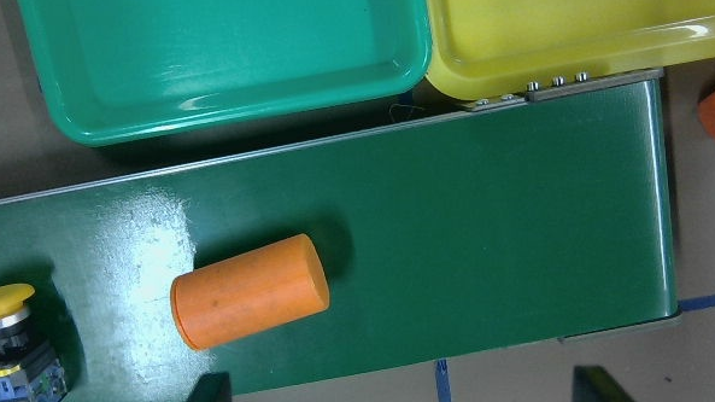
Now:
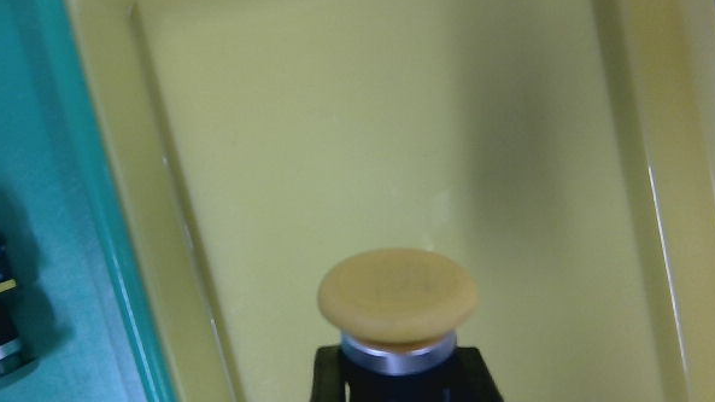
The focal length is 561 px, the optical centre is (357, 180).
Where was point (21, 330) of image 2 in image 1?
out of view
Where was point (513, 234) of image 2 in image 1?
out of view
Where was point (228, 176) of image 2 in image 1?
out of view
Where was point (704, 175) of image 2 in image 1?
out of view
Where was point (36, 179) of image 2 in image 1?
out of view
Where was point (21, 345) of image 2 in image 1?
out of view
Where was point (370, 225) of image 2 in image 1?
out of view
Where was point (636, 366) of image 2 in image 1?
out of view
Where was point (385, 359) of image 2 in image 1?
out of view
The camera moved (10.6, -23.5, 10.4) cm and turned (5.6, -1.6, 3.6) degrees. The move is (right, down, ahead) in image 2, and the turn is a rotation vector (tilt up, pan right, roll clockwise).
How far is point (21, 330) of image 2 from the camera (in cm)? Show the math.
In image 1: out of view, so can't triangulate
Depth ≈ 26.0 cm
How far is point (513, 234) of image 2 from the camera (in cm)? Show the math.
In image 1: out of view, so can't triangulate
Depth ≈ 26.1 cm
